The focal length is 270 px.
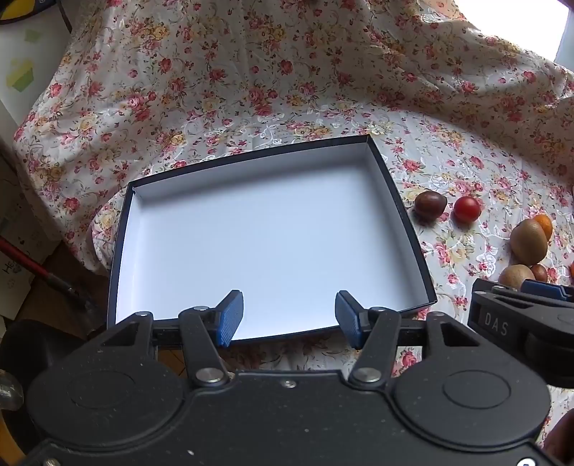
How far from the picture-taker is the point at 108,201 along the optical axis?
35.0cm

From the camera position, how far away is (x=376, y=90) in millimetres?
418

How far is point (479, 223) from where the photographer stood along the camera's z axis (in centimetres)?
28.2

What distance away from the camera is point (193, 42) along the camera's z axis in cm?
34.2

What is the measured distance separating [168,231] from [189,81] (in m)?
0.268

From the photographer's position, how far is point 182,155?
0.389 metres

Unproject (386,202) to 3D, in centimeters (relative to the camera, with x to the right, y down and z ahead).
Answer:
(10.9, -3.5, 29.0)

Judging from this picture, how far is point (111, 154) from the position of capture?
0.337m

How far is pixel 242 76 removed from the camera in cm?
39.5

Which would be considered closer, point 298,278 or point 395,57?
point 298,278

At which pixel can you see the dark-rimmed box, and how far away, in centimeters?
[387, 179], 27.7 centimeters

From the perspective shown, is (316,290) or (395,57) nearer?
(316,290)

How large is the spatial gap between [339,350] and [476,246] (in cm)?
20.5

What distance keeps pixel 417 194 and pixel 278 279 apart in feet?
0.666

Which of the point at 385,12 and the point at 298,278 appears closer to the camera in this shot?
the point at 298,278

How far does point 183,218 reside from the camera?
0.320 meters

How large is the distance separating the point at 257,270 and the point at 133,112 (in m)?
0.296

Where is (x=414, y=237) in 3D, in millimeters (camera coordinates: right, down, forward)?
(120, 4, 239)
